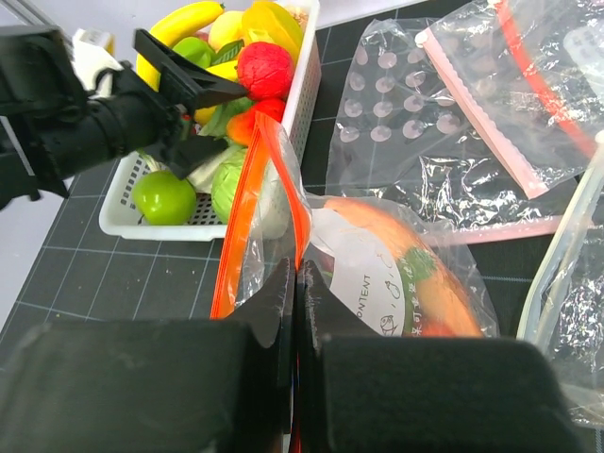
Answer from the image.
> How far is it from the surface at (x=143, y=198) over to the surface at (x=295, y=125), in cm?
roughly 21.0 cm
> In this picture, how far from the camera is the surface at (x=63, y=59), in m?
Estimated at 0.282 m.
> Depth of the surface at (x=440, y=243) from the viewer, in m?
It's about 0.366 m away.
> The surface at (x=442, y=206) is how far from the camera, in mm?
I'd say 383 mm.
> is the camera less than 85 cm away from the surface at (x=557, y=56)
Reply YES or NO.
YES
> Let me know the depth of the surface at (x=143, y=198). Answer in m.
The camera is 0.459 m from the surface at (x=143, y=198).
